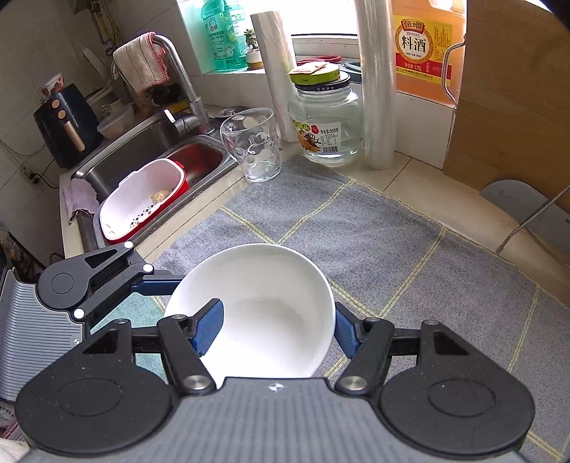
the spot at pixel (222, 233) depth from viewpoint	34.9 cm
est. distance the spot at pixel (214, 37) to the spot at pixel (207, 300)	68.1 cm
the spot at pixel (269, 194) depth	37.6 cm
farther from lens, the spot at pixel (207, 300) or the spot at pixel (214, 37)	the spot at pixel (214, 37)
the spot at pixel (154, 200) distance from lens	53.8 cm
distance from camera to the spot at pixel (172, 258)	33.0 cm
